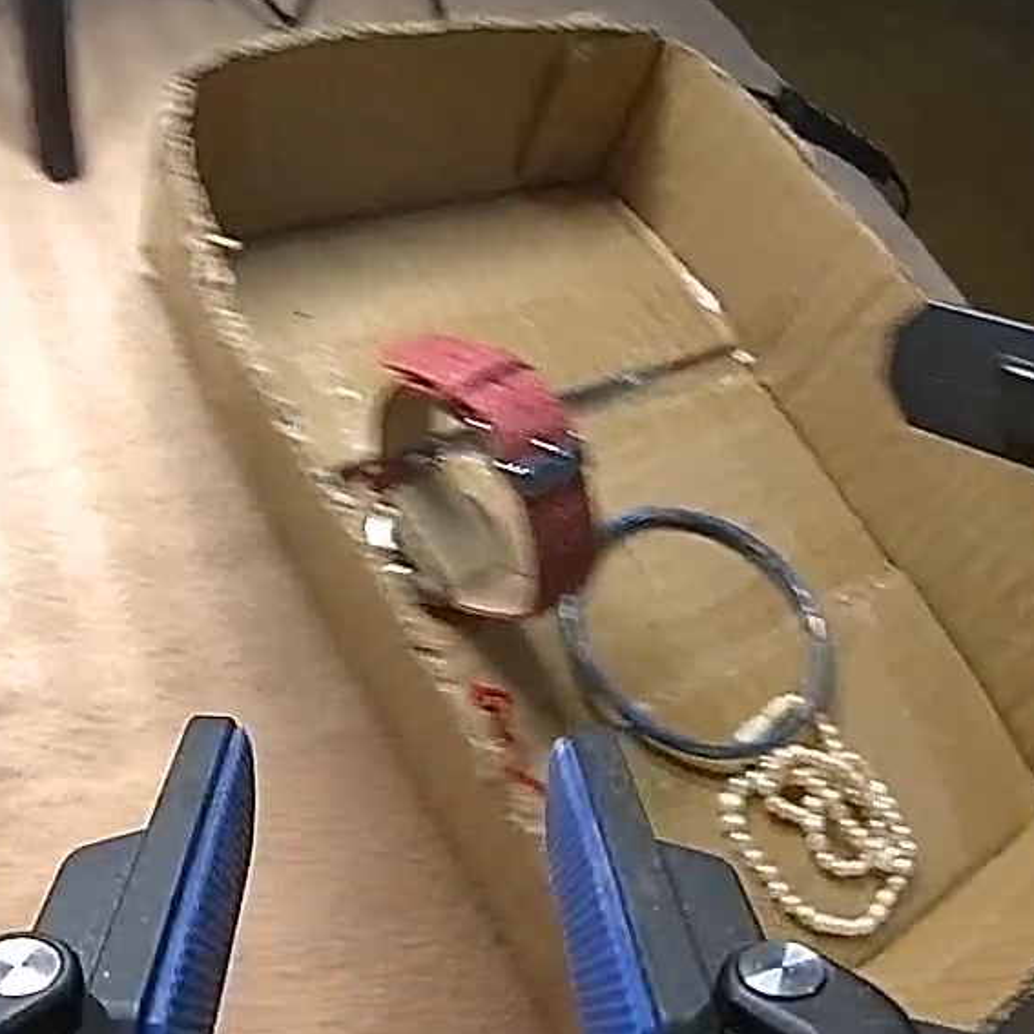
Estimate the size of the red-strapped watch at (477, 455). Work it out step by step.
Actual size ~ 6.3 cm
Endpoints: (457, 336), (505, 619)
Apparent size = sqrt((505 - 457)**2 + (619 - 336)**2) = 287 px
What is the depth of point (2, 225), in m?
0.295
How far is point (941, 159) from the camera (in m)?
1.150
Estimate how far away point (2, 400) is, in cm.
26.0
